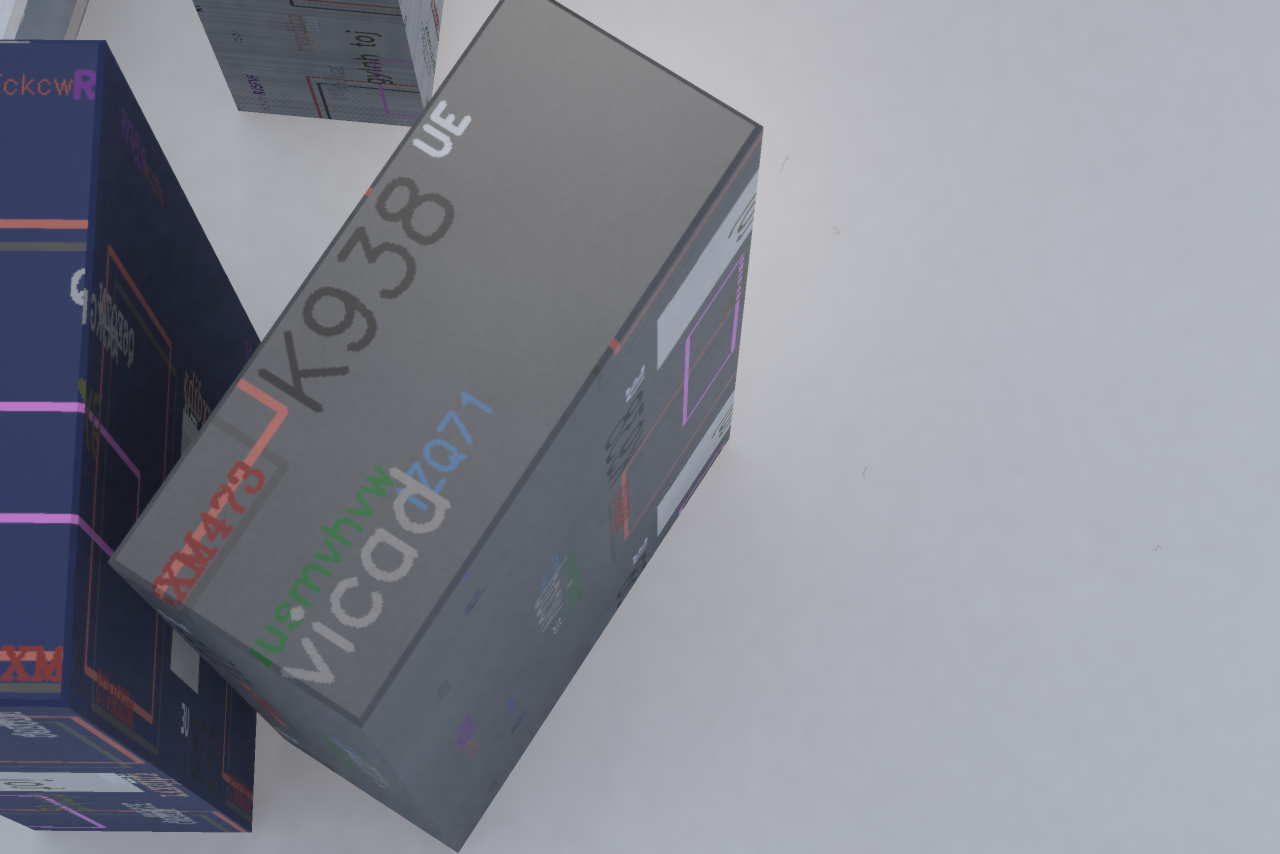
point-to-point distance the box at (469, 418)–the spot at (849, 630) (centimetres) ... 18.6
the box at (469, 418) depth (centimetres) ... 35.7
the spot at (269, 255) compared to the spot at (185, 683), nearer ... spot at (185, 683)
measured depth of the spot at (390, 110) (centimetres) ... 54.3
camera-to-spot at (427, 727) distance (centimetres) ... 39.7
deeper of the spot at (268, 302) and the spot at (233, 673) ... spot at (268, 302)
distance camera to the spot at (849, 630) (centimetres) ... 52.8
